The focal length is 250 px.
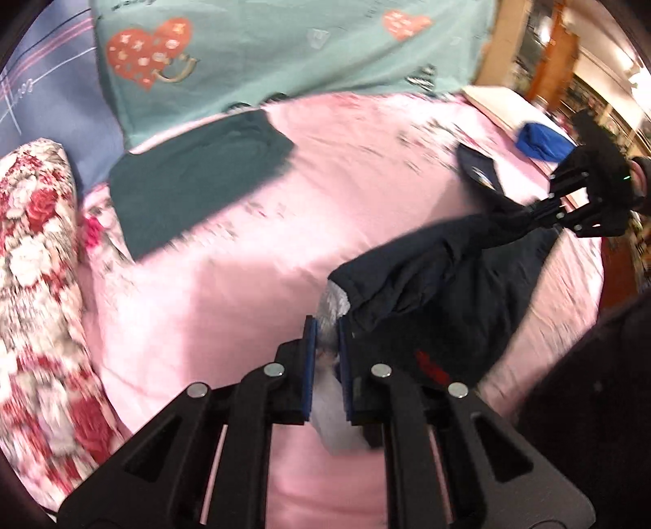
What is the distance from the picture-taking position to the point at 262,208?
0.332m

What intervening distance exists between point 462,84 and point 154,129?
3.349 feet

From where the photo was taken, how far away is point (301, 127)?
0.437 m

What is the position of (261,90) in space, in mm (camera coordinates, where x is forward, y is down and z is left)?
(414, -341, 129)

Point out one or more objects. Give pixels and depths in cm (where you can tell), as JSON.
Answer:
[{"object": "floral pillow", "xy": [36, 252]}, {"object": "pink bedsheet", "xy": [244, 277], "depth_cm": 27.8}, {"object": "folded dark green garment", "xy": [195, 183], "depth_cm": 29.0}, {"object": "teal heart-print cloth", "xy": [284, 45], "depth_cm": 35.3}]

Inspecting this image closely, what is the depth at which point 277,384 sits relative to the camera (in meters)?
0.072

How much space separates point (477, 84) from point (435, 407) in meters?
1.257

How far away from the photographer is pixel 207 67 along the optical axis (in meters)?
0.316

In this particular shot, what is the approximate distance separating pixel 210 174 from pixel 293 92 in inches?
11.29

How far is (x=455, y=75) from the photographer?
644 millimetres

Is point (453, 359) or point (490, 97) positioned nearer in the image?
point (453, 359)

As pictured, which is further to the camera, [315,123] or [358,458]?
[315,123]

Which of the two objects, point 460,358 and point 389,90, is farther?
point 389,90

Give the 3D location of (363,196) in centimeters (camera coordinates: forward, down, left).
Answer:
(37.0, -9.4, -5.9)

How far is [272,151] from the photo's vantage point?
0.329 m

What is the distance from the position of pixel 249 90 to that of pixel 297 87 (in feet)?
0.331

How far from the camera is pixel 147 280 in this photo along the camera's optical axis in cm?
25.2

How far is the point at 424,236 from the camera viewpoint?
0.556 ft
